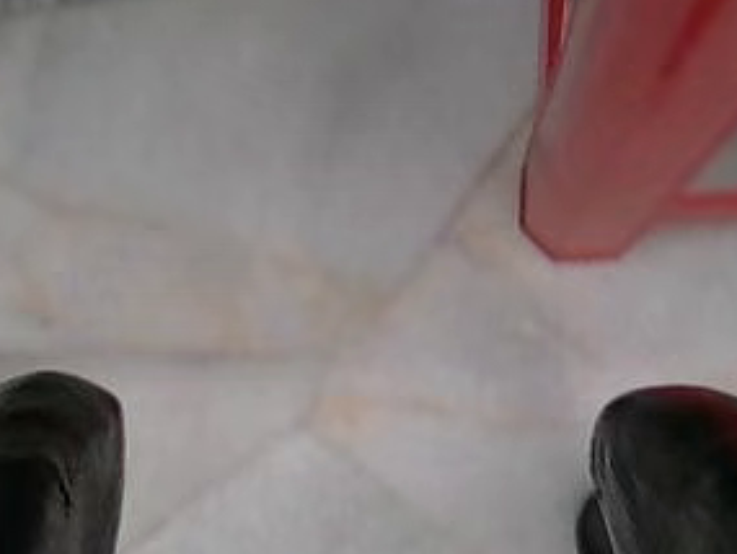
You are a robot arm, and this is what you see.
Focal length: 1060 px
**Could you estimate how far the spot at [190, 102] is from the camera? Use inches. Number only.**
28.0

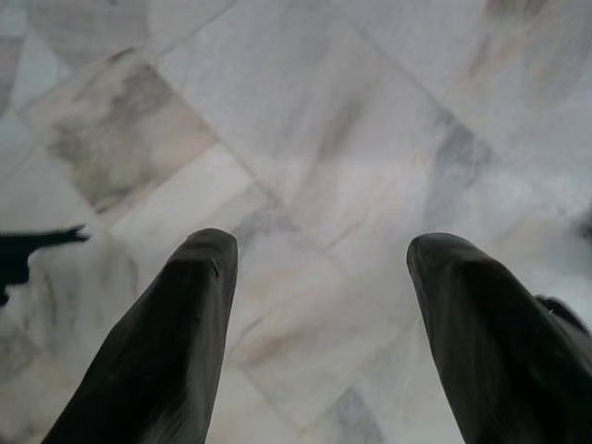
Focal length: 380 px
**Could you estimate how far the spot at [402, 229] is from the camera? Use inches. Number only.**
25.8

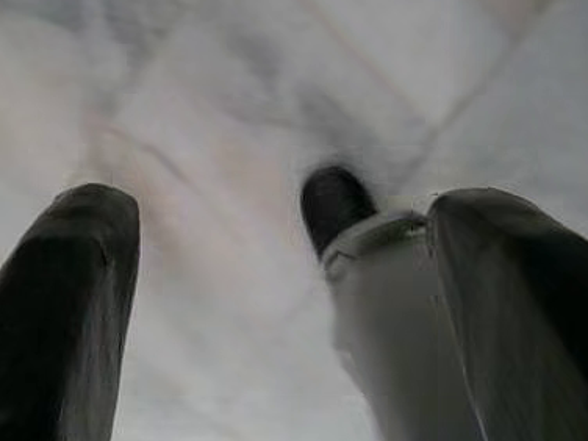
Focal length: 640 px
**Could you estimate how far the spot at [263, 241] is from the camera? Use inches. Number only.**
26.1

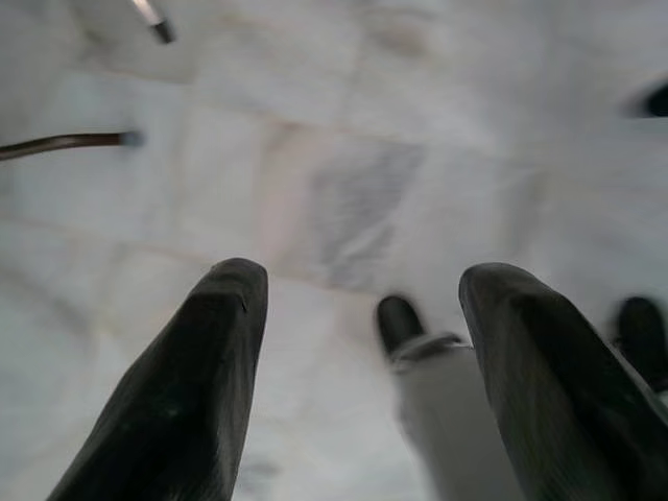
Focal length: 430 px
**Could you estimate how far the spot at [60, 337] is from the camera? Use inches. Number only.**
32.4

